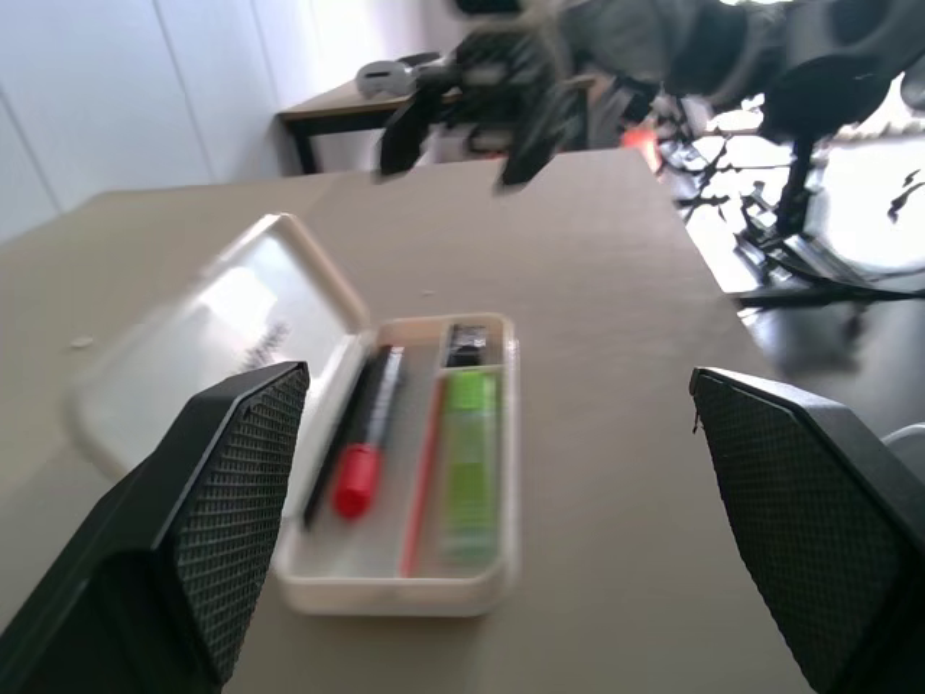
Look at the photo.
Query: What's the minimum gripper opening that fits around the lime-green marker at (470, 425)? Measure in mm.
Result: 22 millimetres.
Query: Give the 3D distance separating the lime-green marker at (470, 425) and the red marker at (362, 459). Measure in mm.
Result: 56 millimetres.
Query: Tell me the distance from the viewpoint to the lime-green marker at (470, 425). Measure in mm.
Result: 286 millimetres.
